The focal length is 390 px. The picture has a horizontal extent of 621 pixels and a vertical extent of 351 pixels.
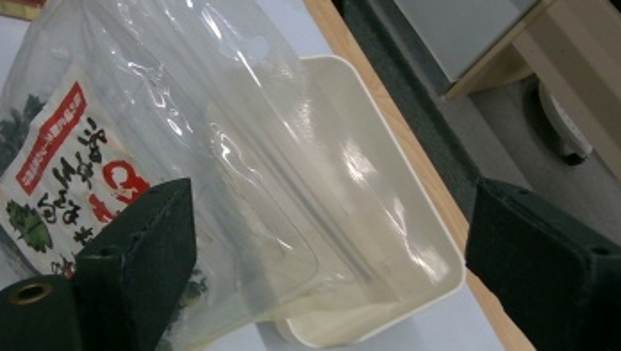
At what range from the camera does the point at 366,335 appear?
0.266 metres

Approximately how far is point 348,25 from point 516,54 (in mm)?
636

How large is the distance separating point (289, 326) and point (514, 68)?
5.491ft

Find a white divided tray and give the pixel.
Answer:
[404,230]

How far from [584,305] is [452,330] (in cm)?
35.4

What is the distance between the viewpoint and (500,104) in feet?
5.536

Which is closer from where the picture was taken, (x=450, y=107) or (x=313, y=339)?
(x=313, y=339)

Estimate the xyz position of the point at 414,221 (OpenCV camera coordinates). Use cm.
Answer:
(9.1, 4.0, 34.0)

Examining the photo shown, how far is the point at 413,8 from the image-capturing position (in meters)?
1.538

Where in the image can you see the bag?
[190,141]

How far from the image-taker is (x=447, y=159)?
1410 millimetres

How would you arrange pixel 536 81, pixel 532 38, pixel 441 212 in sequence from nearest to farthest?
pixel 441 212
pixel 532 38
pixel 536 81

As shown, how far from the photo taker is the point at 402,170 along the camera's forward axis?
341mm

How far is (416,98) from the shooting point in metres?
1.504

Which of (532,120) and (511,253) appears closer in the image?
(511,253)

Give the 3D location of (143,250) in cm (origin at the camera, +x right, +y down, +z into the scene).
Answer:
(-2.8, 1.3, 6.4)

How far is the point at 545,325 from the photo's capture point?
0.076 metres

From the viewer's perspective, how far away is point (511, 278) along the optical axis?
86mm

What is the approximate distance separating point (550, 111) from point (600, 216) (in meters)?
0.467
